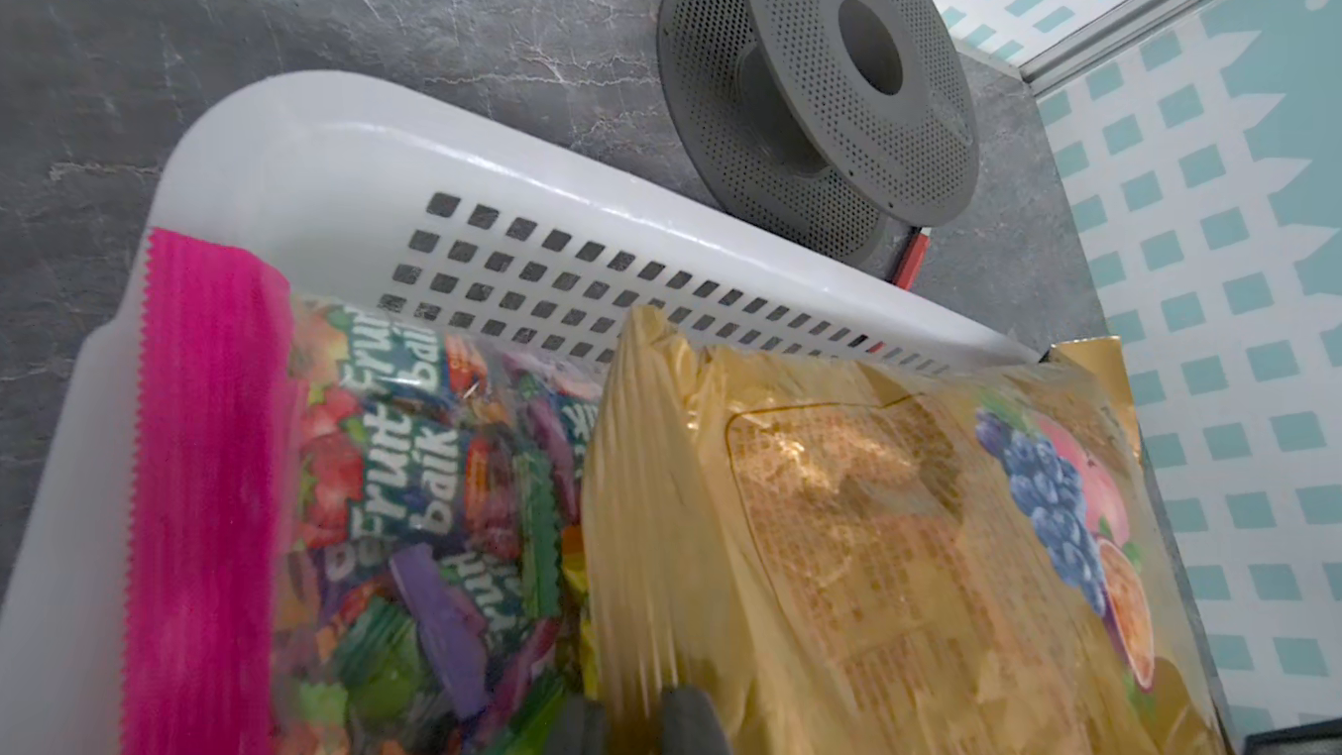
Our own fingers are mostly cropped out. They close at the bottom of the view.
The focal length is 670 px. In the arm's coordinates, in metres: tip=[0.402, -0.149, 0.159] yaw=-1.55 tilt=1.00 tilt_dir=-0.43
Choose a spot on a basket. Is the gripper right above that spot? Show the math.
Basket: at (362, 151)
Spot straight below the gripper: (625, 733)
Error right in the picture ≈ -0.042 m
Error up in the picture ≈ 0.104 m
Picture right, in the arm's axes = (cos(yaw), sin(yaw)) = (cos(-1.55), sin(-1.55)) = (0.021, -1.000)
Picture up, in the arm's axes = (-sin(yaw), cos(yaw)) = (1.000, 0.021)
Move = error right · picture right + error up · picture up = -0.042 · (0.021, -1.000) + 0.104 · (1.000, 0.021) = (0.103, 0.044) m
New position = tip + move = (0.402, -0.149) + (0.103, 0.044) = (0.505, -0.105) m
Length of the move = √(0.103² + 0.044²) = 0.112 m
Lined up (within 0.02 m)? 0.112 ≥ 0.02, so no
